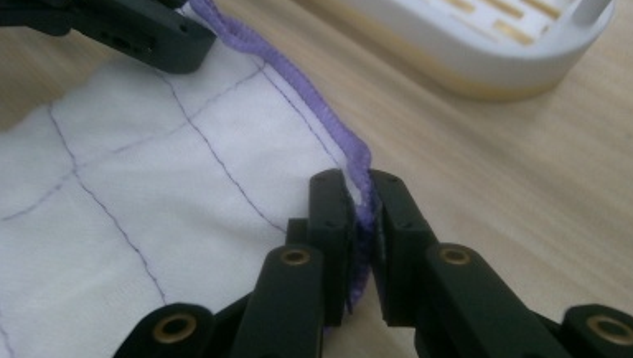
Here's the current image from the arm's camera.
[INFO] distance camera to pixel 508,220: 12.2 cm
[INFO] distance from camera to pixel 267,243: 10.0 cm
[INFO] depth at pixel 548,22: 13.5 cm
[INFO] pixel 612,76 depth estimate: 13.8 cm
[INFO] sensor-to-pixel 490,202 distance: 12.5 cm
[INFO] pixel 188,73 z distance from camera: 14.3 cm
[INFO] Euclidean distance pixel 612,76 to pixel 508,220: 7.5 cm
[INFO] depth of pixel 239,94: 13.3 cm
